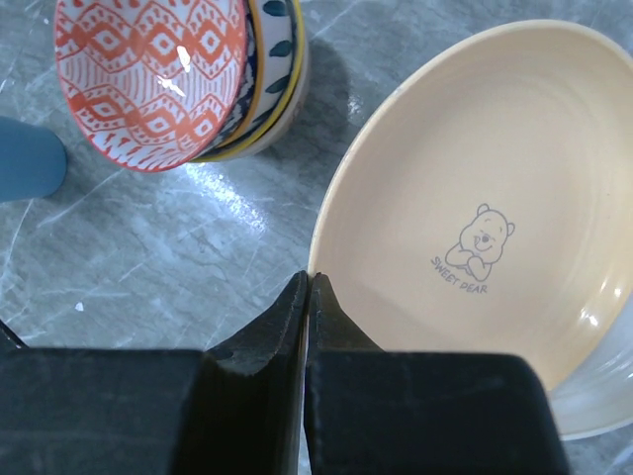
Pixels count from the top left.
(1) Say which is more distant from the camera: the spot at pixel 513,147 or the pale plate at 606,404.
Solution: The pale plate at 606,404 is farther.
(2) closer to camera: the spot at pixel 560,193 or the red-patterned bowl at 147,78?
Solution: The closer one is the spot at pixel 560,193.
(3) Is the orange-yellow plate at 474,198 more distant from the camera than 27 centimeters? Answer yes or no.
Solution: No
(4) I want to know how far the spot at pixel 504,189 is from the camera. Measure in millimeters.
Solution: About 184 millimeters.
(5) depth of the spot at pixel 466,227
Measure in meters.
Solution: Somewhere near 0.183 meters.
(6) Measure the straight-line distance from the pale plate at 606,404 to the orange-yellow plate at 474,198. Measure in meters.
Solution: Roughly 0.155 meters.
